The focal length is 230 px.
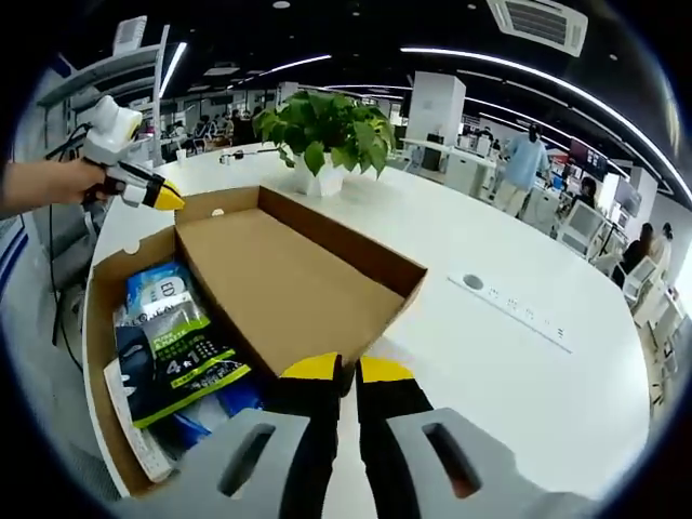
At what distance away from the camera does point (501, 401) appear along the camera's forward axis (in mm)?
179

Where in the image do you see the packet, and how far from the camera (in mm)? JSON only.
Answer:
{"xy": [173, 346], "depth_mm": 150}

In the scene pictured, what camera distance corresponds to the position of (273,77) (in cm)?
498.9

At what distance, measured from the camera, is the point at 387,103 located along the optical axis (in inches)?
211.09

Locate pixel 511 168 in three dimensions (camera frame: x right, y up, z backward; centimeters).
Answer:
(174.8, 92.8, -181.6)

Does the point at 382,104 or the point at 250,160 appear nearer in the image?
the point at 250,160

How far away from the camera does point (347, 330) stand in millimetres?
167

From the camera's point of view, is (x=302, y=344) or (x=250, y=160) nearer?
(x=302, y=344)

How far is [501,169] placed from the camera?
2.01 metres

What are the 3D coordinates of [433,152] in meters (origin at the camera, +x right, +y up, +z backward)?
(1.758, 2.096, -4.084)

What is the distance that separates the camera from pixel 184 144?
11.917 feet

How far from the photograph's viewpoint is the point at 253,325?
0.15 m

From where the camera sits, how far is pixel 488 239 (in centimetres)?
50.9

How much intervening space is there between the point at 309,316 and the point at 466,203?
2.456 feet

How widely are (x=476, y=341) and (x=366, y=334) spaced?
0.19m

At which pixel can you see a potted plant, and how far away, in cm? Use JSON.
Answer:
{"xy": [324, 135], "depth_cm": 47.2}

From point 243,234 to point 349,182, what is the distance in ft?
1.78

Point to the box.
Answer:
(97,324)

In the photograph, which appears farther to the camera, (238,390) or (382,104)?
(382,104)

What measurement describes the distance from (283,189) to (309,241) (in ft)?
1.41

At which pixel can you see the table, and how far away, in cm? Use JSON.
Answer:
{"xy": [519, 356], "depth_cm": 22.9}
